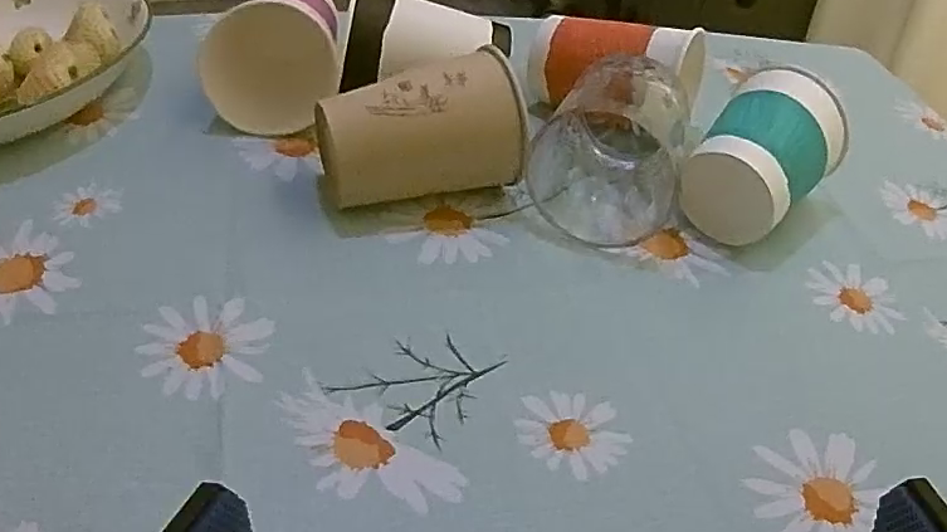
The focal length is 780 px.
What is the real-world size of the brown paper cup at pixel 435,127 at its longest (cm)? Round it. 9
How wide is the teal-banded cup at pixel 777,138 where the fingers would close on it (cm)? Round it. 6
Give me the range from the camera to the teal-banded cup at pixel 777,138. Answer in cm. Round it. 37
